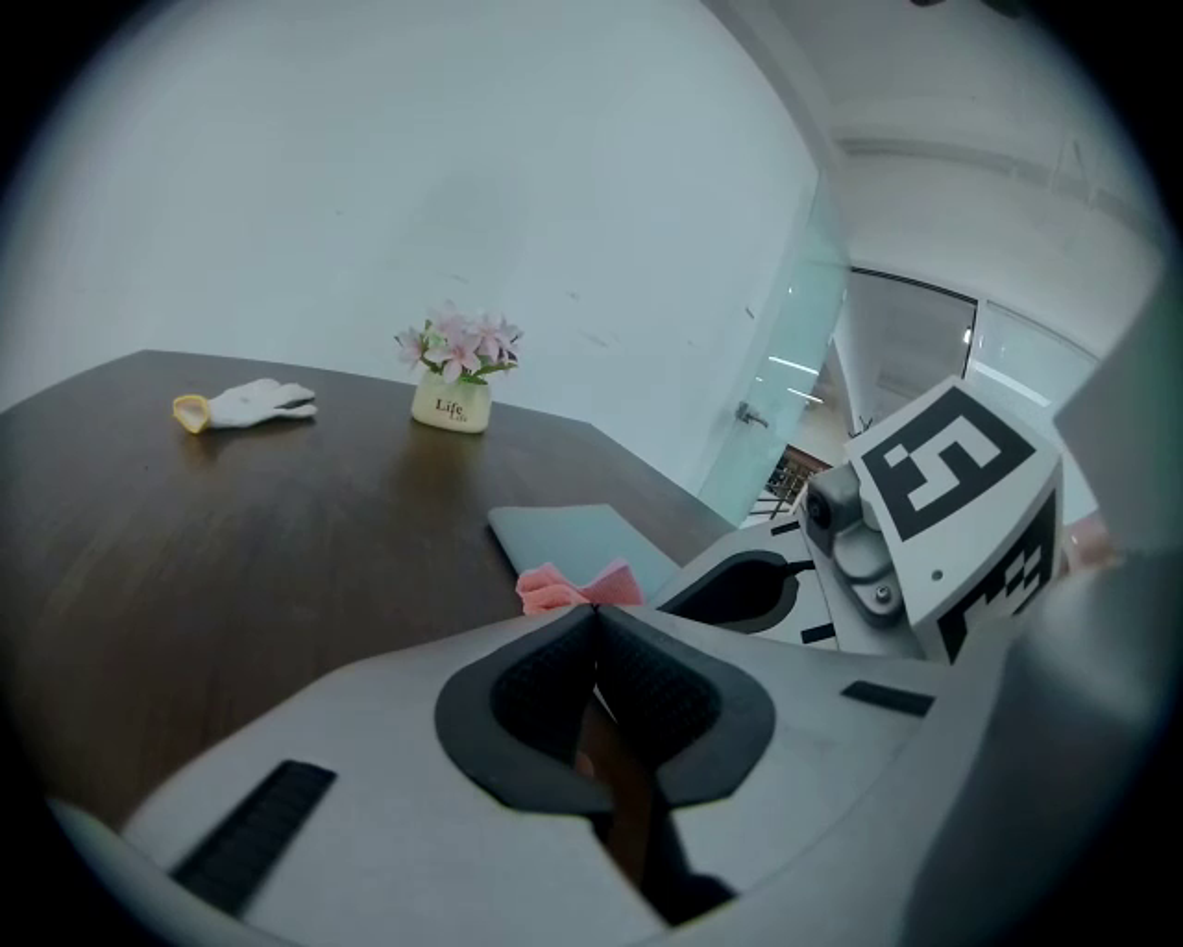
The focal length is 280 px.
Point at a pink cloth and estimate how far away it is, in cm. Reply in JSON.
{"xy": [544, 590], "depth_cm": 13.2}
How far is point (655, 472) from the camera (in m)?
0.64
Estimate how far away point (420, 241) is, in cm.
43.9
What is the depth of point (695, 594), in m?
0.15
